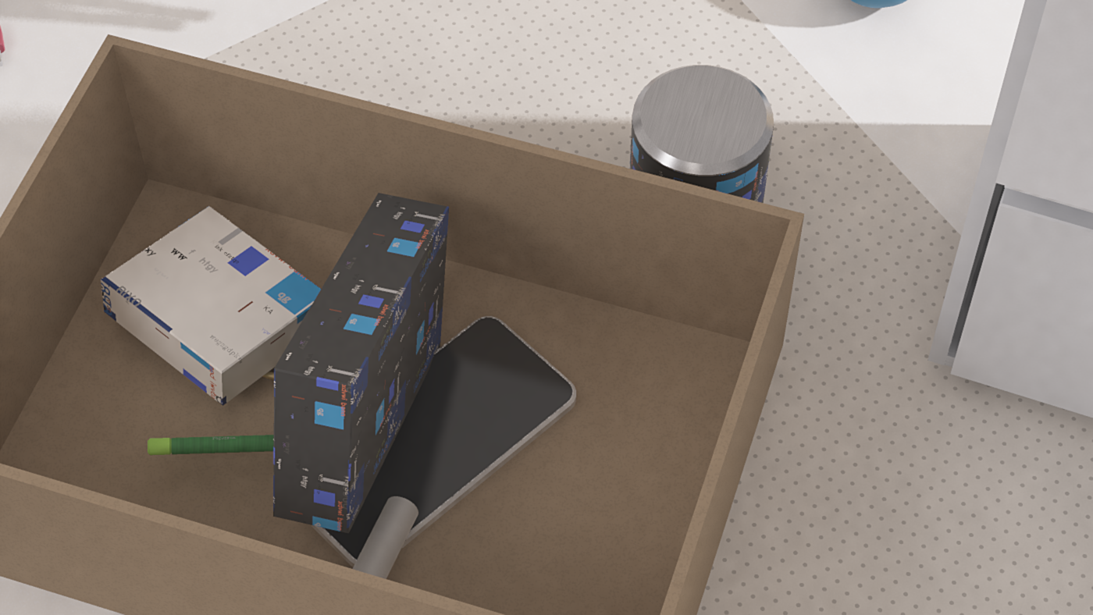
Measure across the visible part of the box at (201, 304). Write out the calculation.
Real span ≈ 8.3 cm
Edge pixels: (161, 356), (254, 239)
Span in pixels = √((254 − 161)² + (356 − 239)²) = 149 px
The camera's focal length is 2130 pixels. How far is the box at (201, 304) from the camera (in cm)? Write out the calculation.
Distance from the camera = focal length × real span ÷ span in pixels = 2130 × 8.3 ÷ 149 = 118.7 cm
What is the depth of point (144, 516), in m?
0.97
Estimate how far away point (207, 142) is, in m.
1.17
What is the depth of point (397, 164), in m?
1.13
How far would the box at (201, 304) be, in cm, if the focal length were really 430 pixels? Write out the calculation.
Distance from the camera = focal length × real span ÷ span in pixels = 430 × 8.3 ÷ 149 = 24.0 cm
